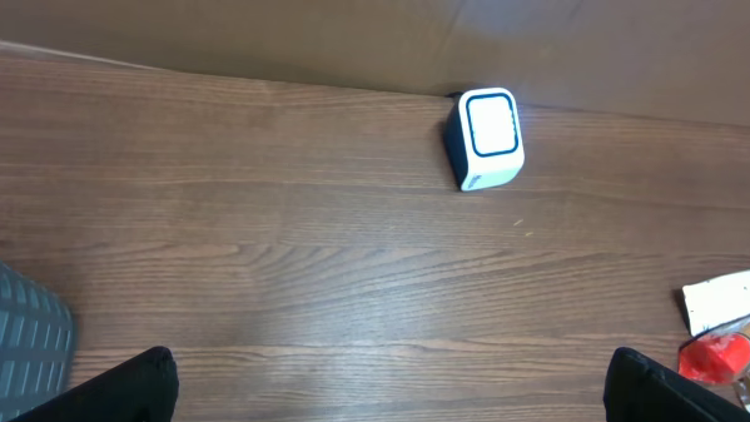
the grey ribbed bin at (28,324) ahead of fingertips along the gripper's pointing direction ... 0.20 m.
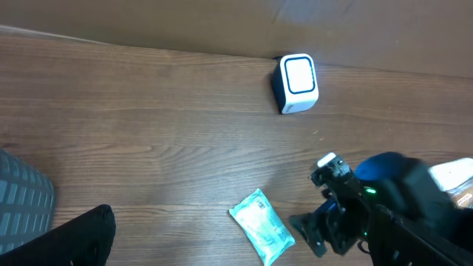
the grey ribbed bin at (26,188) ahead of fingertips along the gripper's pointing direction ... 0.20 m.
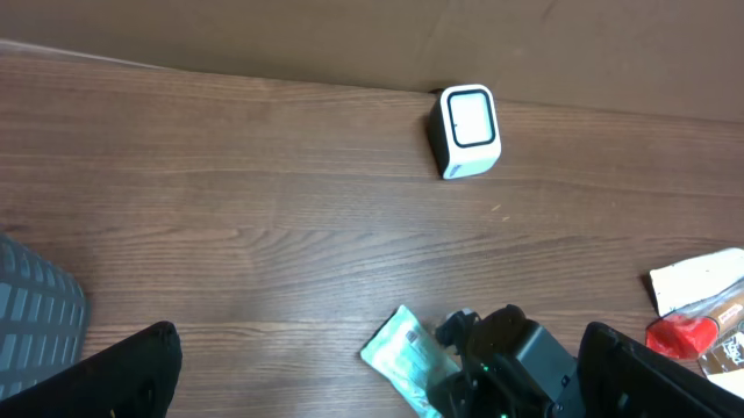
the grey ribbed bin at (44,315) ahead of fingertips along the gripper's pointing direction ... 0.19 m.
